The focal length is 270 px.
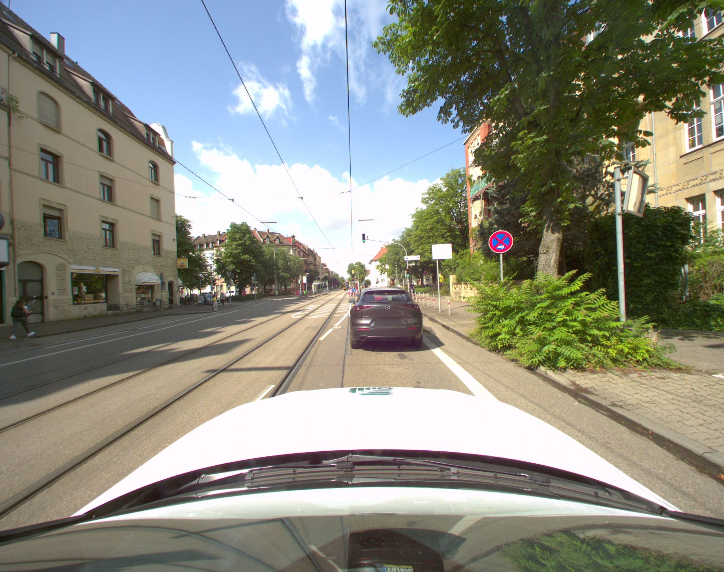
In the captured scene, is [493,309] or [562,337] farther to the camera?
[493,309]

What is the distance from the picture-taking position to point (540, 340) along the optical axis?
488 centimetres

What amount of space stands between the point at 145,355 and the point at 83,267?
18292 mm

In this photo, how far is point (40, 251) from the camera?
16015 millimetres

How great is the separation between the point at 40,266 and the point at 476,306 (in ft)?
79.1

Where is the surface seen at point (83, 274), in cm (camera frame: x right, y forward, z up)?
(-1941, 1855, 68)

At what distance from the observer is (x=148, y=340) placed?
9446mm

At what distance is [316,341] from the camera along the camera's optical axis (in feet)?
25.0

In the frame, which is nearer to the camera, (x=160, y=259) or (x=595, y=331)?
(x=595, y=331)

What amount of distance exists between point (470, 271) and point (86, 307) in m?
26.1

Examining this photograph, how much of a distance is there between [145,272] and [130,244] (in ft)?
8.94

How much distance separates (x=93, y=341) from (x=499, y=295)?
1480 centimetres

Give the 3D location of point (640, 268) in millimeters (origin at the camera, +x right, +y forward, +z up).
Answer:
(6990, 6932, 395)

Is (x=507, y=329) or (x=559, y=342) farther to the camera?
(x=507, y=329)

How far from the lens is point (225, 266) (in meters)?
45.9

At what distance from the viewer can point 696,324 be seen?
265 inches

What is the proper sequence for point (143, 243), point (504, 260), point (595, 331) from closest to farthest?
point (595, 331), point (504, 260), point (143, 243)

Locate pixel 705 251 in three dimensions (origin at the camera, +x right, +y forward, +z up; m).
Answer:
(11.88, 9.50, 1.14)

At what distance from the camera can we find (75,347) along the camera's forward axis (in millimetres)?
9498

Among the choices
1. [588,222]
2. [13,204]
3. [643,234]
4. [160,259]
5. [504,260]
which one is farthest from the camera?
[160,259]

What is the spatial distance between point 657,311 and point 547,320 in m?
4.54

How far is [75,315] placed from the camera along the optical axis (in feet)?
58.5

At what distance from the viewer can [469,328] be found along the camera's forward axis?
8.48 m
